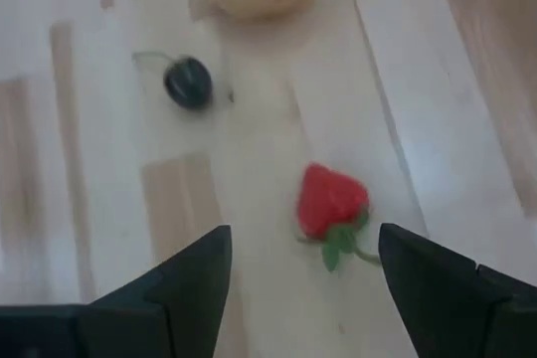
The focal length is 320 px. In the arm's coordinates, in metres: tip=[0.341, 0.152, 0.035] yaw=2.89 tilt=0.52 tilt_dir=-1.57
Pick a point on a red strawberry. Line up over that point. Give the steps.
Red strawberry: pixel (332, 202)
Spot straight below the gripper: (309, 235)
Gap right in the image ≈ 0.009 m
Gap up in the image ≈ 0.013 m
Image right, in the arm's axes = (cos(yaw), sin(yaw)) = (cos(2.89), sin(2.89)) = (-0.969, 0.249)
Image up, in the arm's axes = (-sin(yaw), cos(yaw)) = (-0.249, -0.969)
Move = gap right × image right + gap up × image up = 0.009 × (-0.969, 0.249) + 0.013 × (-0.249, -0.969) = (-0.012, -0.010) m
Target = tip + move = (0.341, 0.152) + (-0.012, -0.010) = (0.329, 0.142) m
Length of the move = √((-0.012)² + (-0.010)²) = 0.016 m
Lined up already (within 0.02 m)? 0.016 < 0.02, so yes
